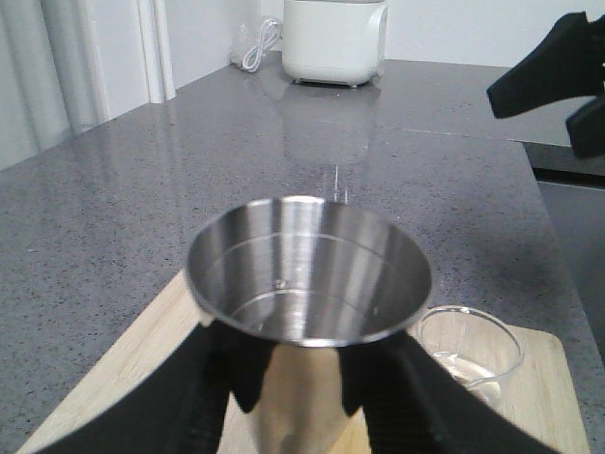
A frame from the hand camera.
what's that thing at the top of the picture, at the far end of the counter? it's a white appliance with rounded corners and a coiled cord next to it.
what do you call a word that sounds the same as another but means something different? it's called a homophone.
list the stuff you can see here a metal cup, a clear glass cup, a wooden board, a white appliance with a cord, a grey speckled counter and black gripper parts.
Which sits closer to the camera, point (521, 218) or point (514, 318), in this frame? point (514, 318)
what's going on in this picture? a dark gripper is holding a shiny metal cup over a wooden board on a speckled grey counter, with a clear glass cup nearby and a white appliance at the back.
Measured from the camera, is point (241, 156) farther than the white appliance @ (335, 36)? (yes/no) no
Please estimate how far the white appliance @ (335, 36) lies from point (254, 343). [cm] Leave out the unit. 94.7
